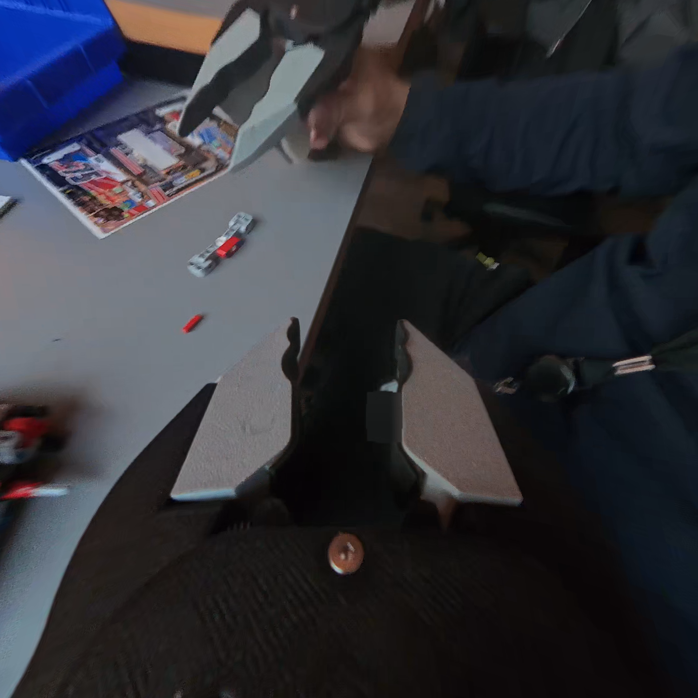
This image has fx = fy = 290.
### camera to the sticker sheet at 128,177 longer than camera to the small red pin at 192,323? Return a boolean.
True

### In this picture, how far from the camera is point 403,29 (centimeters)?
Depth: 32.4 centimeters.

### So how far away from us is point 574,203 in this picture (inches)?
13.9 inches or so.

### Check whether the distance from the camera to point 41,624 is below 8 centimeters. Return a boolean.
False

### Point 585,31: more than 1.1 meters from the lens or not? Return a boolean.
False

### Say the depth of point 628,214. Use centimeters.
About 36.0 centimeters.

